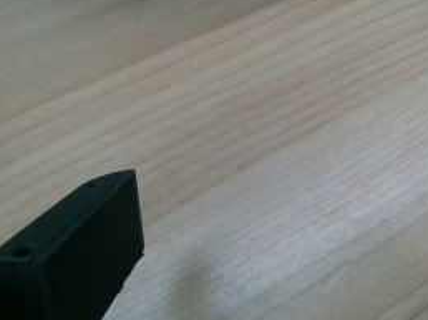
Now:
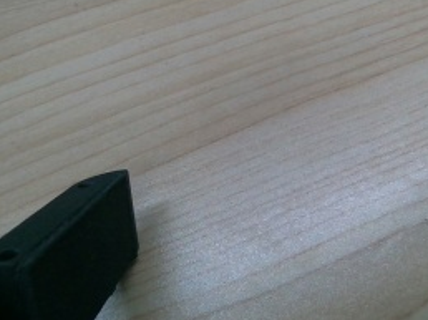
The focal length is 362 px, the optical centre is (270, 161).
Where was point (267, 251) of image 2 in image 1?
[233, 296]
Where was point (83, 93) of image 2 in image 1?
[65, 173]
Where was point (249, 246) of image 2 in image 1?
[217, 293]
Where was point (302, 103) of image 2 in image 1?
[255, 161]
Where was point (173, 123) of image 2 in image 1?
[145, 191]
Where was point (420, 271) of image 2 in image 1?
[362, 298]
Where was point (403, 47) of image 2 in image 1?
[338, 99]
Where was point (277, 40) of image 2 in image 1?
[230, 105]
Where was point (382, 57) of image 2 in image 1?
[320, 110]
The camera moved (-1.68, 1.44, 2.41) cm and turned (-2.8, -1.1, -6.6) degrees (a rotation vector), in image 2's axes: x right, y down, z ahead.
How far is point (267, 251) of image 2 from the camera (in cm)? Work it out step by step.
Same point in image 1: (233, 296)
Lens distortion: small
Corrected for the turn = (233, 296) rotated by (2.8, 1.1, 6.6) degrees = (227, 271)
Parallax in x = 227 - 267 = -40 px
Pixels from centre = 227 - 270 = -43 px
Depth = (focal length · move right - pixels from centre · move ahead) / parallax = (362 · (-1.68) - (-43) · 2.41) / (-40) = (-608.16 - (-103.63)) / (-40) = -504.53 / (-40) = 12.6 cm
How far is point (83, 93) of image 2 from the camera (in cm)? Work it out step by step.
Same point in image 1: (65, 173)
Lens distortion: small
Corrected for the turn = (65, 173) rotated by (2.8, 1.1, 6.6) degrees = (75, 132)
Parallax in y = 132 - 93 = 39 px
Pixels from centre = 132 - 161 = -29 px
Depth = (focal length · move down - pixels from centre · move ahead) / parallax = (362 · 1.44 - (-29) · 2.41) / 39 = (521.28 - (-69.89)) / 39 = 591.17 / 39 = 15.2 cm
